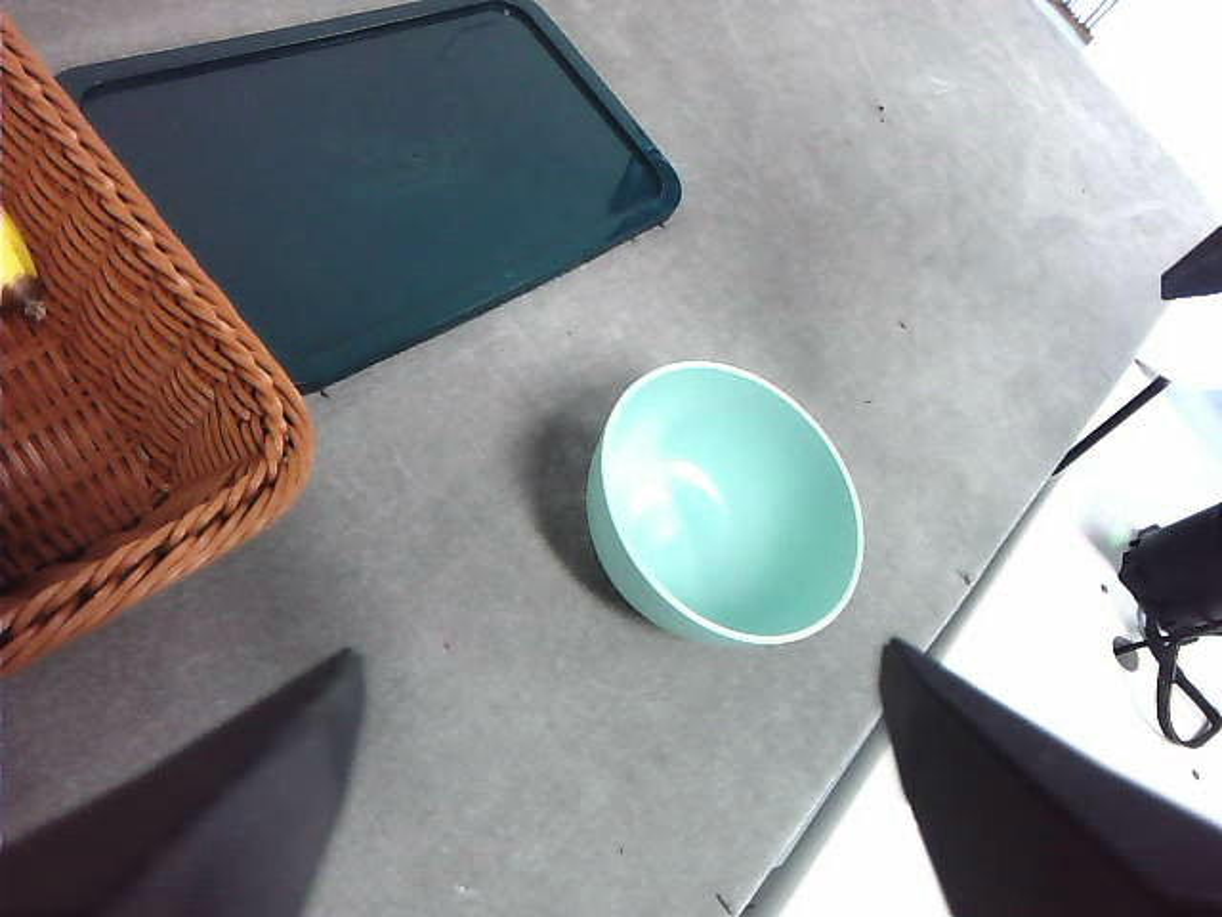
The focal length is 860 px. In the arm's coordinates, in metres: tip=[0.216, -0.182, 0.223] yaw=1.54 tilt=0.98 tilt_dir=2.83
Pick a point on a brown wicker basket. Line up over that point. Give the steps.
Brown wicker basket: pixel (159, 438)
Where the gripper would land: (391, 865)
Error right in the image: about -0.099 m
Error up in the image: about 0.121 m
Image right, in the arm's axes = (cos(yaw), sin(yaw)) = (cos(1.54), sin(1.54)) = (0.031, 1.000)
Image up, in the arm's axes = (-sin(yaw), cos(yaw)) = (-1.000, 0.031)
Move = error right * image right + error up * image up = -0.099 * (0.031, 1.000) + 0.121 * (-1.000, 0.031) = (-0.124, -0.095) m
Goal = tip + move = (0.216, -0.182) + (-0.124, -0.095) = (0.092, -0.277) m
Distance to move = sqrt((-0.124)^2 + (-0.095)^2) = 0.156 m
Lined up before moving (within 0.02 m)? 0.156 >= 0.02, so no
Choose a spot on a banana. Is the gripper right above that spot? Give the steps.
Banana: pixel (23, 291)
Where the gripper would land: (391, 865)
Error right in the image: about -0.143 m
Error up in the image: about 0.147 m
Image right, in the arm's axes = (cos(yaw), sin(yaw)) = (cos(1.54), sin(1.54)) = (0.031, 1.000)
Image up, in the arm's axes = (-sin(yaw), cos(yaw)) = (-1.000, 0.031)
Move = error right * image right + error up * image up = -0.143 * (0.031, 1.000) + 0.147 * (-1.000, 0.031) = (-0.151, -0.138) m
Goal = tip + move = (0.216, -0.182) + (-0.151, -0.138) = (0.065, -0.320) m
Distance to move = sqrt((-0.151)^2 + (-0.138)^2) = 0.205 m
Lined up (within 0.02 m)? 0.205 >= 0.02, so no
